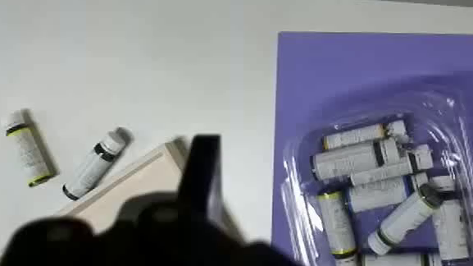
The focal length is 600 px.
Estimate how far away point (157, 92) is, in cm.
61.3
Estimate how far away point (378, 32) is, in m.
0.57
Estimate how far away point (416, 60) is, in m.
0.56
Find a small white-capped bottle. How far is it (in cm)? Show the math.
Position in the image: (373, 132)
Endpoints: (322, 139), (406, 130)
Apparent span = √((406 − 322)² + (139 − 130)²) = 84 px
Actual span ≈ 7.6 cm
Distance = focal length × actual span / apparent span = 600 × 7.6 / 84 = 54.3 cm
